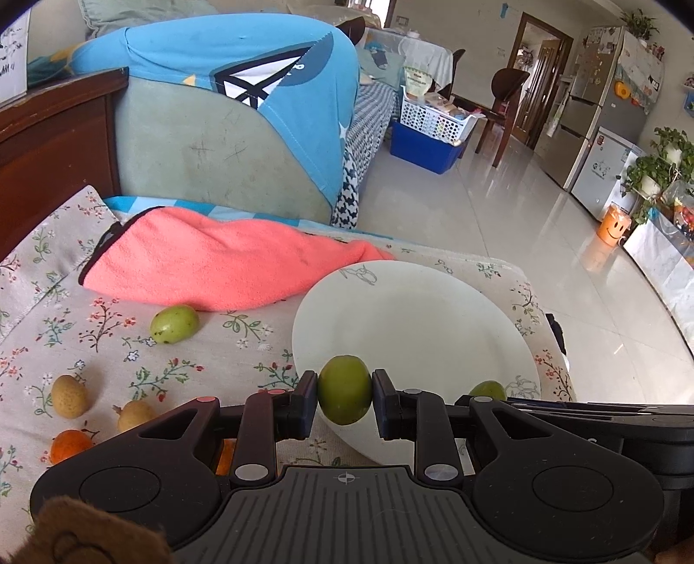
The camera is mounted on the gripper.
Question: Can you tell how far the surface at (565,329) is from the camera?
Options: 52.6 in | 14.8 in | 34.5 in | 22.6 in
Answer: 34.5 in

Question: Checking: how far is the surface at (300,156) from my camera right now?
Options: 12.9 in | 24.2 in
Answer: 12.9 in

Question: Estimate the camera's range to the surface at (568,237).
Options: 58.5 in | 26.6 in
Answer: 58.5 in

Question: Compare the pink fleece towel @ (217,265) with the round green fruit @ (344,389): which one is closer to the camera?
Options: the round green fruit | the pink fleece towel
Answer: the round green fruit

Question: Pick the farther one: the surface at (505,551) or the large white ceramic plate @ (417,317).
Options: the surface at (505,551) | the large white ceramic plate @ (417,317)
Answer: the large white ceramic plate @ (417,317)

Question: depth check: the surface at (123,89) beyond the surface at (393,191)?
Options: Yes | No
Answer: No

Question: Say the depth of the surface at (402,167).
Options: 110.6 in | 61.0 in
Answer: 61.0 in

